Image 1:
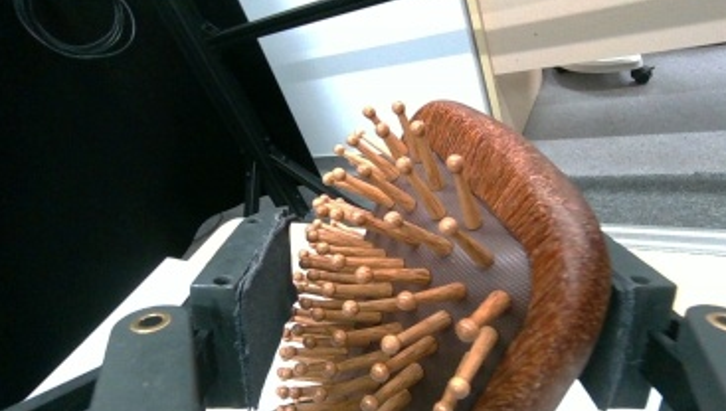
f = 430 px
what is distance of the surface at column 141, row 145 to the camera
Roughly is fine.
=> 1.3 metres
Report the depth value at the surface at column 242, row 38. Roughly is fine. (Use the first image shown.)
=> 1.2 metres
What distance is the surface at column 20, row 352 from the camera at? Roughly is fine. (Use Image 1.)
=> 1.1 metres
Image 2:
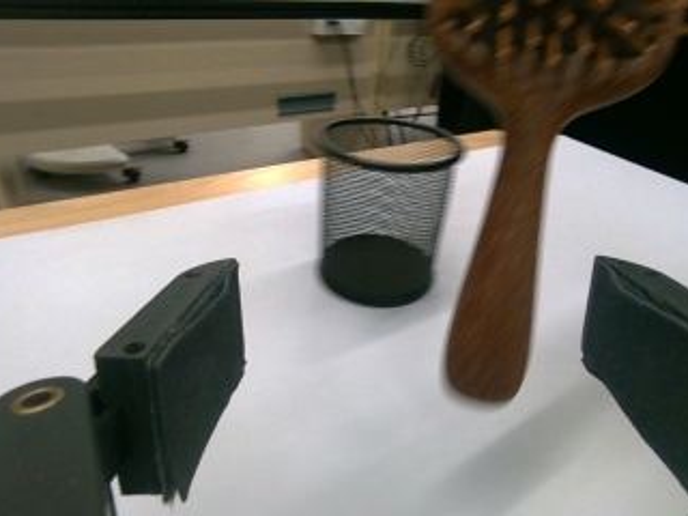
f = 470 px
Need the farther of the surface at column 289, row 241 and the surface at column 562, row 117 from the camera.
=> the surface at column 289, row 241
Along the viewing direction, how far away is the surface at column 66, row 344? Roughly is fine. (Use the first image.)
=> 1.2 metres
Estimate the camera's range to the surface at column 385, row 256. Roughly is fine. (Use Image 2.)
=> 0.3 metres
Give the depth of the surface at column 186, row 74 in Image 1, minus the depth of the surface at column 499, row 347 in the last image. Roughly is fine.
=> 1.2 metres
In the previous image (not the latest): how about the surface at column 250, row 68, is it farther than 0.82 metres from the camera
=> yes
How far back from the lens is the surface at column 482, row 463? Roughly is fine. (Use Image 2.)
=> 0.2 metres
